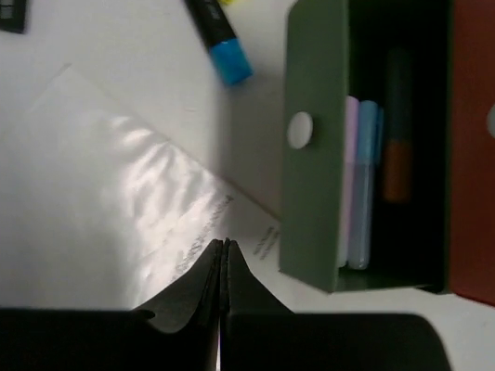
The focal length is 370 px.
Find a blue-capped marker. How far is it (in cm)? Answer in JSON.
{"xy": [216, 32], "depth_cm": 29.8}
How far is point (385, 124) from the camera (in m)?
0.264
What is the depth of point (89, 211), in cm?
27.4
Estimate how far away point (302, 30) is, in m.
0.227
